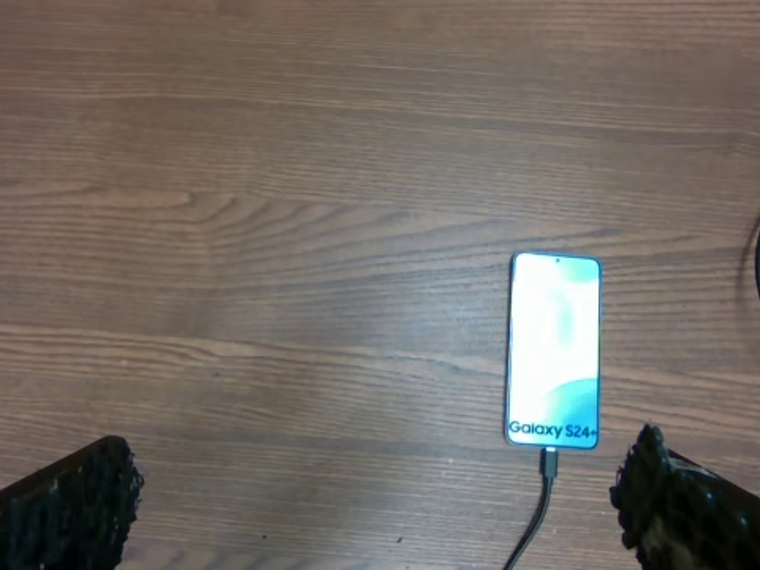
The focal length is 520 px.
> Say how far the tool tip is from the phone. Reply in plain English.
From the fingertips, the distance to the phone comes to 35.4 centimetres.
